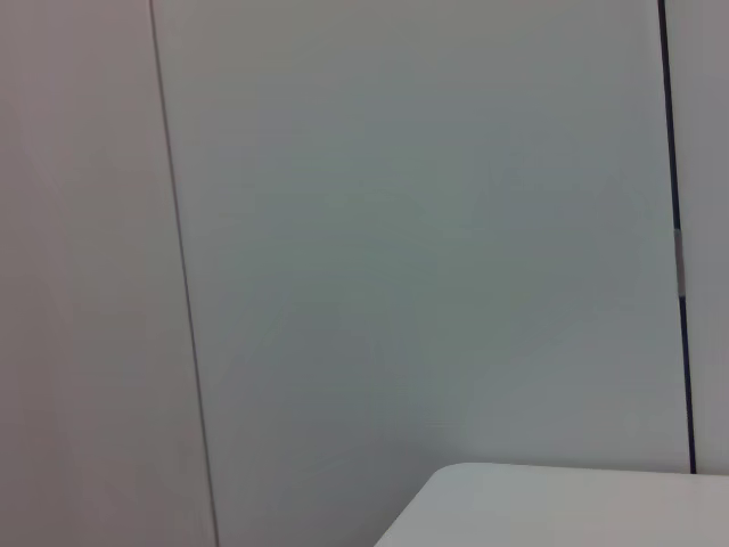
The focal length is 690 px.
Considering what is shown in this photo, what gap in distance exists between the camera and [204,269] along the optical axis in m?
0.558

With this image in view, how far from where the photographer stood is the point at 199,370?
0.575 m

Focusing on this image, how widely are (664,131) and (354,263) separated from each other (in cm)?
22.2

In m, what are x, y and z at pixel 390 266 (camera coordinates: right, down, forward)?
(0.024, -0.008, 0.503)

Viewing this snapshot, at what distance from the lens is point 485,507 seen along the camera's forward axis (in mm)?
441

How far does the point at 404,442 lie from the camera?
1.709ft

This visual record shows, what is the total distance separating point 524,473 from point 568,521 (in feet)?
0.222

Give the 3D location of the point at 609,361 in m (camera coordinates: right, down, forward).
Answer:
(0.167, 0.056, 0.461)

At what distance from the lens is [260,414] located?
1.841 feet

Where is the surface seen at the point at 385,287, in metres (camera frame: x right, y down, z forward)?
(0.021, 0.008, 0.507)

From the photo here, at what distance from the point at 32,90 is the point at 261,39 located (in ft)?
0.707

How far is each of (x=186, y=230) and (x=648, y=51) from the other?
355mm

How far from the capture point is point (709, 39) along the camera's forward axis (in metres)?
0.415

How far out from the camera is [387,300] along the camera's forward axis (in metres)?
0.508

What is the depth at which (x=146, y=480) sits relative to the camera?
2.006 feet

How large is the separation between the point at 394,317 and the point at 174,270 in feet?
0.621

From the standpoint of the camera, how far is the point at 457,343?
1.622 feet

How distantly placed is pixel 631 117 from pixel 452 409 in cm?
23.0
